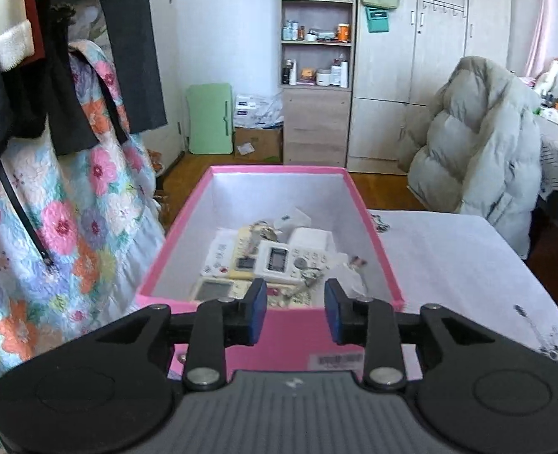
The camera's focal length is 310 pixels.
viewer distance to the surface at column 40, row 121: 523 millimeters.
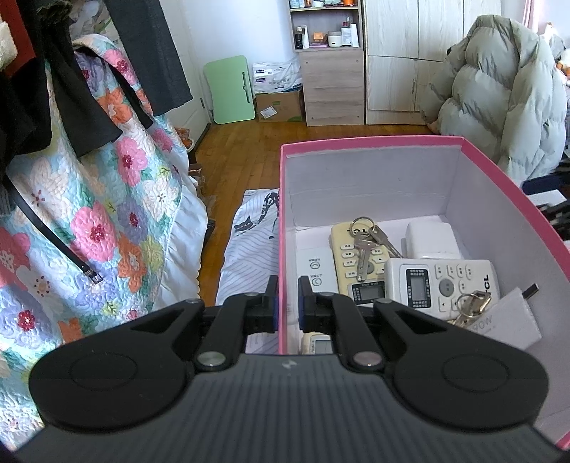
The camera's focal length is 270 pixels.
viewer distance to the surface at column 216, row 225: 1299 millimeters.
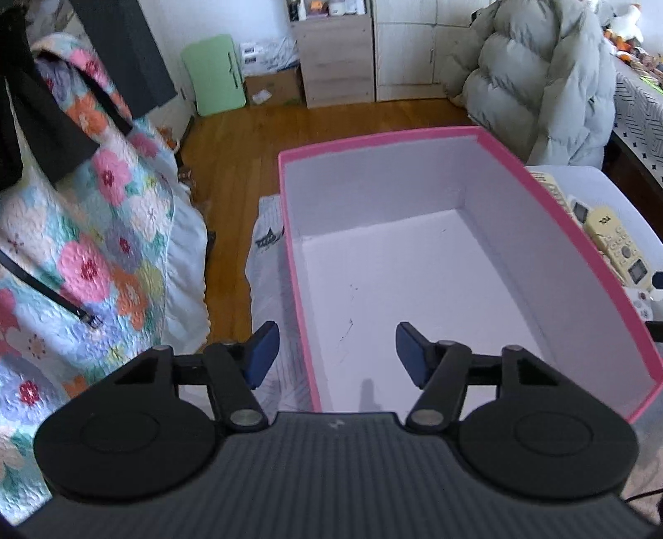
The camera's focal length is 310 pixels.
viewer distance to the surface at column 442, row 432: 55 millimeters.
